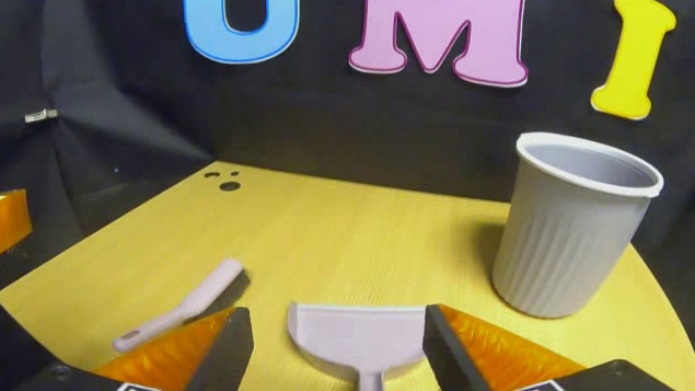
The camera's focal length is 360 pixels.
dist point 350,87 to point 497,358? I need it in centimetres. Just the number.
59.7
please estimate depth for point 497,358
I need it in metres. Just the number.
0.093
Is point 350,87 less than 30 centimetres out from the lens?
no
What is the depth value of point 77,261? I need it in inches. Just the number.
17.1
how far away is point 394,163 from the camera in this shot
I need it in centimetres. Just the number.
69.9
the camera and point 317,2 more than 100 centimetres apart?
no
